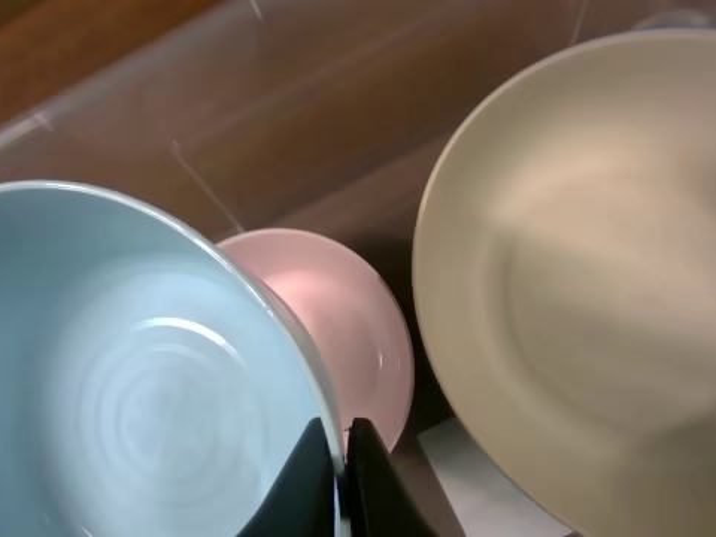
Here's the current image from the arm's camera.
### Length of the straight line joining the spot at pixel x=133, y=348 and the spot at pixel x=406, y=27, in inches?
Straight line: 9.7 inches.

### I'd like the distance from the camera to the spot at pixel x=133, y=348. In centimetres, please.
Depth: 13.4 centimetres.

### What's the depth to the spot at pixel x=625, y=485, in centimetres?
Roughly 18.2 centimetres.

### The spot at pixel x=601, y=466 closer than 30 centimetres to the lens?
Yes

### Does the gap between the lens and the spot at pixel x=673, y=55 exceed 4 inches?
Yes

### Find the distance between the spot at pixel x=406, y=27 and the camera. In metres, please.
Depth: 0.290 metres.

